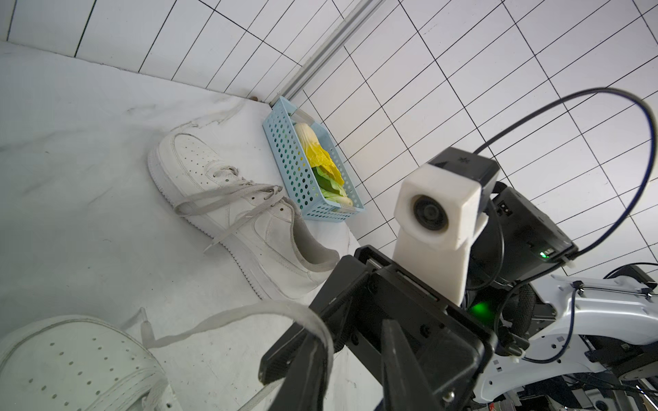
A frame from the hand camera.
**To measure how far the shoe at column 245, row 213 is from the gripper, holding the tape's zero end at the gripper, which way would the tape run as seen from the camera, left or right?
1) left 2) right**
1

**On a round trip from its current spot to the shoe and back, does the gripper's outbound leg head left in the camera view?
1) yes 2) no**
1

